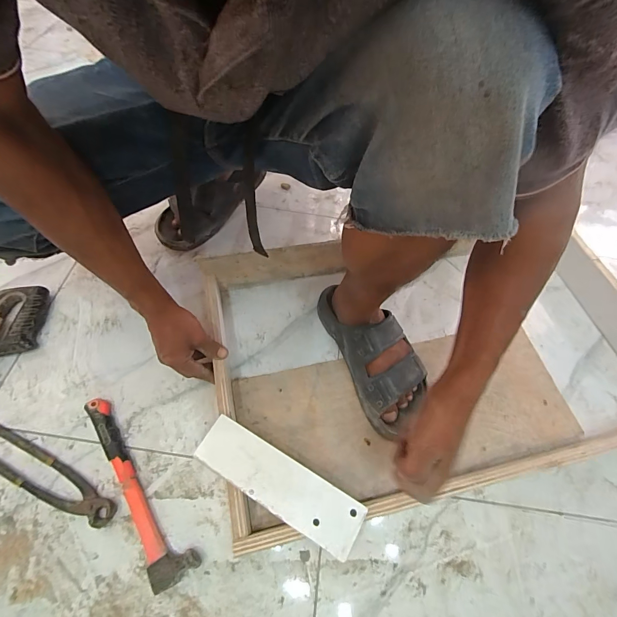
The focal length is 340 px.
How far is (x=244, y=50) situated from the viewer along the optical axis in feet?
0.578

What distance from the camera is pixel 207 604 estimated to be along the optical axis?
1.308ft

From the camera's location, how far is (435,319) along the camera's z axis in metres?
0.611

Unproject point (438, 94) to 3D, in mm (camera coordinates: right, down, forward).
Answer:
(63, -105, 165)

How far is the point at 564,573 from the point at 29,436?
2.431 ft

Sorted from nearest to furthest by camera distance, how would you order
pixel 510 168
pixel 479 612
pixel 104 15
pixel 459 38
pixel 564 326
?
1. pixel 459 38
2. pixel 510 168
3. pixel 104 15
4. pixel 479 612
5. pixel 564 326

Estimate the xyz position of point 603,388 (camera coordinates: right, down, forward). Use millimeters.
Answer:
(495, 134, 564)

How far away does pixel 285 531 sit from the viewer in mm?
395

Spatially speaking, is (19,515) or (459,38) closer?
(459,38)

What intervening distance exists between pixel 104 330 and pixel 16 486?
0.771 feet

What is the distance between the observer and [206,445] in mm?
414

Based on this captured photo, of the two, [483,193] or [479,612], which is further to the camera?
[479,612]

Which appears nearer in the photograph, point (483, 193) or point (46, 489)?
point (483, 193)

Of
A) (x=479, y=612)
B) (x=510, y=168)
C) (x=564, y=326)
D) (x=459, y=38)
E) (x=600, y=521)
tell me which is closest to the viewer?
(x=459, y=38)

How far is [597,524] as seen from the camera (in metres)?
0.467

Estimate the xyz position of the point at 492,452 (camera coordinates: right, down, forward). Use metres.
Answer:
(0.269, 0.211, 0.491)

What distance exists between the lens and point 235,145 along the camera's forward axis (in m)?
0.399

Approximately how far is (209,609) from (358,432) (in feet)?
0.901

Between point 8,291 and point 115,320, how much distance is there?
0.174 metres

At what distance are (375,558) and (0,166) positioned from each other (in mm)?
582

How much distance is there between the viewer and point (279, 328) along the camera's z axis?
0.584 meters

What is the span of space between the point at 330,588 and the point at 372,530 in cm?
8.4

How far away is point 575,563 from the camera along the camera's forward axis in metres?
0.440
